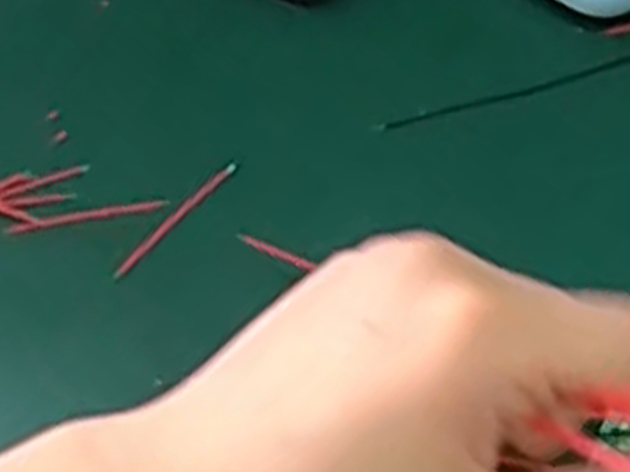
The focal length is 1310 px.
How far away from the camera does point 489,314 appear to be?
0.815 ft

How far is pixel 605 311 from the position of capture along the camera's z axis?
261mm

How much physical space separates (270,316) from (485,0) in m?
0.167

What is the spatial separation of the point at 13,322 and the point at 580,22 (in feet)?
0.643

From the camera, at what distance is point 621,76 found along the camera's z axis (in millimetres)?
400

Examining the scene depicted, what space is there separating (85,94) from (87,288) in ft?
0.222

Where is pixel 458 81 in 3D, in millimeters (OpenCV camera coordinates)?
(45, -48, 403)

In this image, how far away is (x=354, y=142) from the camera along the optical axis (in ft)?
1.297

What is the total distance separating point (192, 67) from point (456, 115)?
3.33 inches

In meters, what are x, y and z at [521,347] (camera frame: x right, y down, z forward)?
(0.039, 0.021, 0.249)

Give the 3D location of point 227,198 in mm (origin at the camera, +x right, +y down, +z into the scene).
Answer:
(-26, -11, 388)

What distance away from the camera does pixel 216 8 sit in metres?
0.418

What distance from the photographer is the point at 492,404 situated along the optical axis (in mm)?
250

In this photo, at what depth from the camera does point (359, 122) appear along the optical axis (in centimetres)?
39.8

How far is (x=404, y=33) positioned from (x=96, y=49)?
0.326 ft

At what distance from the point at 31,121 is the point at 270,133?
0.248 feet

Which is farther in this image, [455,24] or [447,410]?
[455,24]

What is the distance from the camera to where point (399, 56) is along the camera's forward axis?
0.409 m

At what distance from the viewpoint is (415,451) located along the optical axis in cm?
24.8

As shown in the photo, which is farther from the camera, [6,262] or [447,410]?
[6,262]
